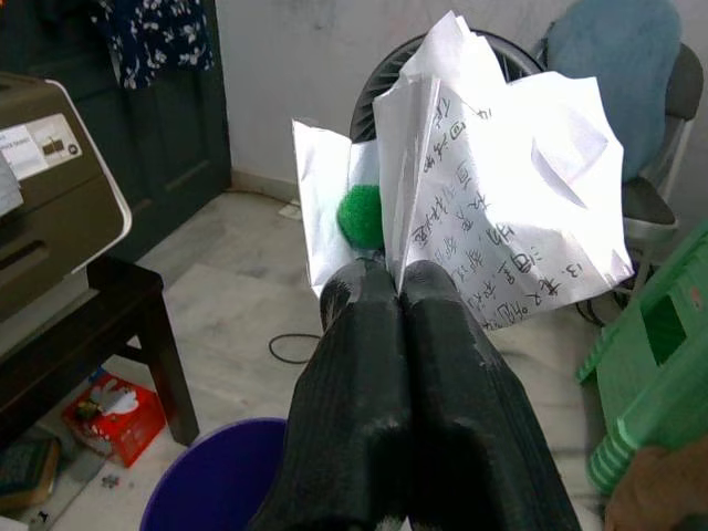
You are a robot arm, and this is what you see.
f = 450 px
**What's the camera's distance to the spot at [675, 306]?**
~859 mm.

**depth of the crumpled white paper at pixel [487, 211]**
~109 mm.

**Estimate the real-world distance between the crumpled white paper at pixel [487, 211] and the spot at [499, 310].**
~26 mm.

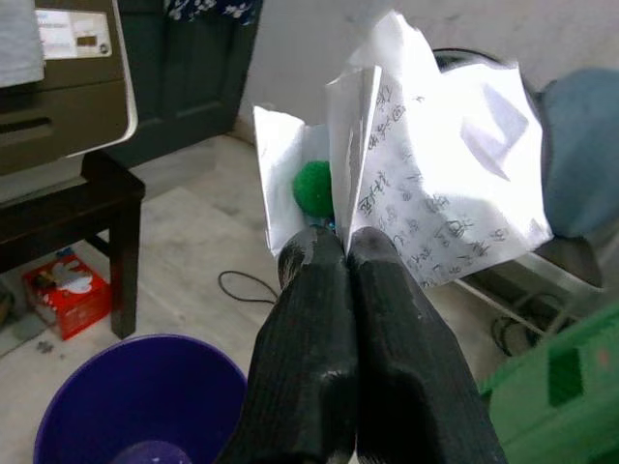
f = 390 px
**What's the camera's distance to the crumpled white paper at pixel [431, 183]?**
~112 mm.

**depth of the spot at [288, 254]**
~92 mm.

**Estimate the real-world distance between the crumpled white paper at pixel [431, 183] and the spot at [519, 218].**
~27 mm.

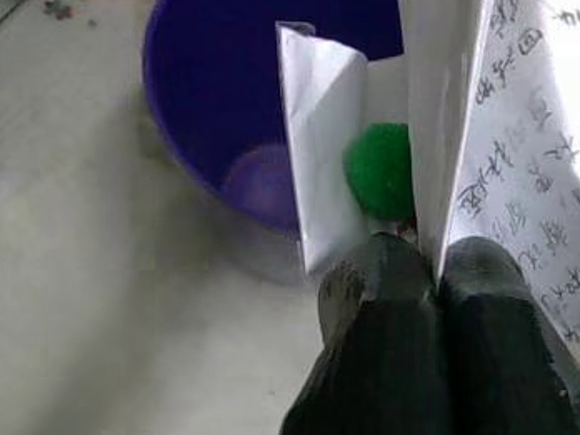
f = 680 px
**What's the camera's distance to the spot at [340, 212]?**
~122 mm.

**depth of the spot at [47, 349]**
~736 mm.

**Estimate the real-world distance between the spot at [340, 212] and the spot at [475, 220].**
~24 mm.

